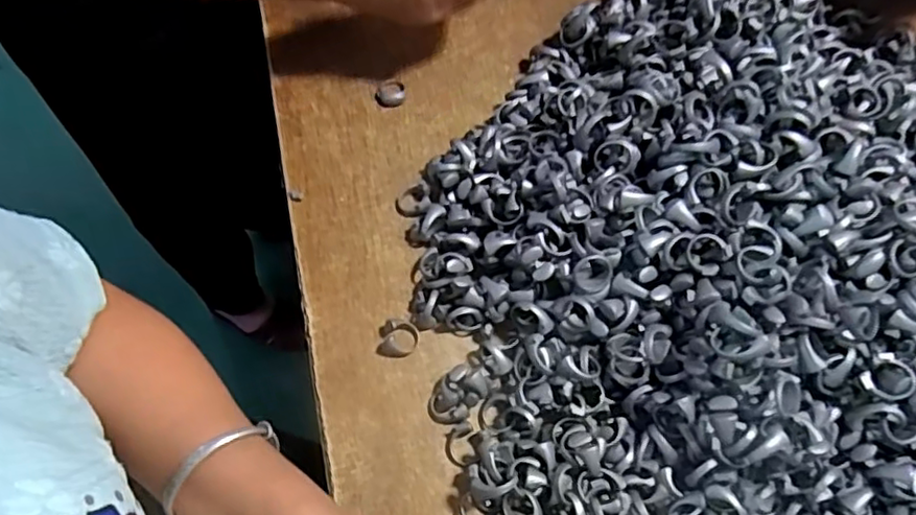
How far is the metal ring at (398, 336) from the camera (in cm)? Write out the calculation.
Edge pixels: (378, 339), (419, 339)
True span ≈ 2.6 cm
Span in pixels = 419 − 378 = 41 px
Focal length ≈ 660 px
Depth = focal length × true span ÷ span in pixels = 660 × 2.6 ÷ 41 = 41.9 cm
